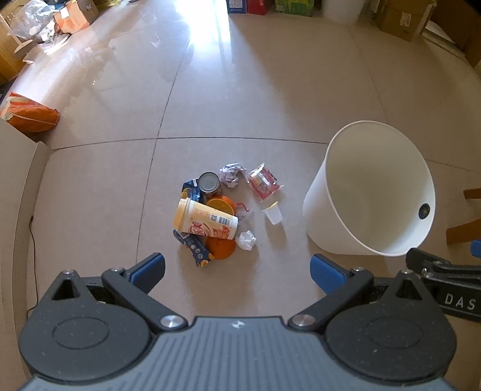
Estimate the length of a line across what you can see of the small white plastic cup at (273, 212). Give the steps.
Real span ≈ 4.8 cm
Edges: (269, 206), (281, 222)
Apparent span = √((281 − 269)² + (222 − 206)²) = 20 px
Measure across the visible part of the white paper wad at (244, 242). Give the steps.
Real span ≈ 4.5 cm
Edges: (240, 248), (252, 233)
Apparent span = √((252 − 240)² + (248 − 233)²) = 19 px
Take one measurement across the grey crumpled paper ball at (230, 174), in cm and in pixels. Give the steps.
Real span ≈ 6.5 cm
Edges: (223, 183), (240, 164)
Apparent span = √((240 − 223)² + (183 − 164)²) = 25 px
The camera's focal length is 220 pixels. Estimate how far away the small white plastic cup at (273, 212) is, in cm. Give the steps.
Distance = focal length × real span ÷ apparent span = 220 × 4.8 ÷ 20 = 52.8 cm
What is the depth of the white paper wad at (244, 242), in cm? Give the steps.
Distance = focal length × real span ÷ apparent span = 220 × 4.5 ÷ 19 = 52.1 cm
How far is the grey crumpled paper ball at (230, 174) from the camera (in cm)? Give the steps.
Distance = focal length × real span ÷ apparent span = 220 × 6.5 ÷ 25 = 57.2 cm
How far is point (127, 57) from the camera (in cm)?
76.9
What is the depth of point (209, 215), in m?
0.46
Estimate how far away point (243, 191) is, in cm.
57.1
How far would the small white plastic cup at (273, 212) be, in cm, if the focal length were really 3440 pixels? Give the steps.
Distance = focal length × real span ÷ apparent span = 3440 × 4.8 ÷ 20 = 825.6 cm
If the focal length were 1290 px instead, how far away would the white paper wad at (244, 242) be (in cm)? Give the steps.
Distance = focal length × real span ÷ apparent span = 1290 × 4.5 ÷ 19 = 305.5 cm
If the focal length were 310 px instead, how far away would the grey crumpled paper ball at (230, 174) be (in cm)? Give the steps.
Distance = focal length × real span ÷ apparent span = 310 × 6.5 ÷ 25 = 80.6 cm
